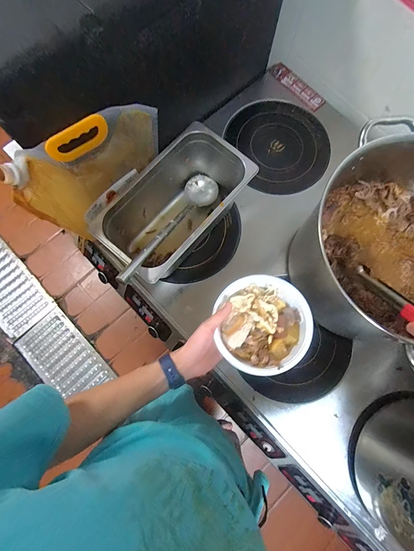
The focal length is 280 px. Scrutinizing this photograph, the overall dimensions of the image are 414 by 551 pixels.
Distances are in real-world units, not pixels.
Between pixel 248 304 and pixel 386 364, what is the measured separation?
18.23 inches

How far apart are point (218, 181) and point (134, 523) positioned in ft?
2.195

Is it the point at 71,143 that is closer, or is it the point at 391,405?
the point at 71,143

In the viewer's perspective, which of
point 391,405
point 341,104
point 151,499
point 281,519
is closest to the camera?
point 151,499

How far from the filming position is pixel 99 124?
0.465 meters

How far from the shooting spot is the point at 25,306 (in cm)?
153.5

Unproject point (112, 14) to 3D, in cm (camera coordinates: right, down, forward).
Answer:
(-14.1, -39.1, 43.6)

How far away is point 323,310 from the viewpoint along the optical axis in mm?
612

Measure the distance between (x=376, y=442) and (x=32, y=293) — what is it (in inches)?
65.88

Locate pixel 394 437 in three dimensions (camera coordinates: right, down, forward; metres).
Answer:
(0.345, 0.298, 0.486)

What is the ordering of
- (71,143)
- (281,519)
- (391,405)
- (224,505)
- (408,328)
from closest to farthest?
(224,505)
(408,328)
(71,143)
(391,405)
(281,519)

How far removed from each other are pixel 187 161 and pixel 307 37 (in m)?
0.481

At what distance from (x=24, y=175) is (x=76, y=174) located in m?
0.085

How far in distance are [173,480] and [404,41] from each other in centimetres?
90.2

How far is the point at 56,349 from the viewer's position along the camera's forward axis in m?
1.475

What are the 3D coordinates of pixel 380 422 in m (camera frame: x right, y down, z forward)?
(0.353, 0.299, 0.539)

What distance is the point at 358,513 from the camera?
1.779 ft

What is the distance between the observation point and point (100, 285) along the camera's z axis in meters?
1.508

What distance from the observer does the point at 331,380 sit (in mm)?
611

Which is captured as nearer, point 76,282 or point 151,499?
point 151,499

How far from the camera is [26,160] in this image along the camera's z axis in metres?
0.437

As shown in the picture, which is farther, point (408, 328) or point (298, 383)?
point (298, 383)

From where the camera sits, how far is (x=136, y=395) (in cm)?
42.9
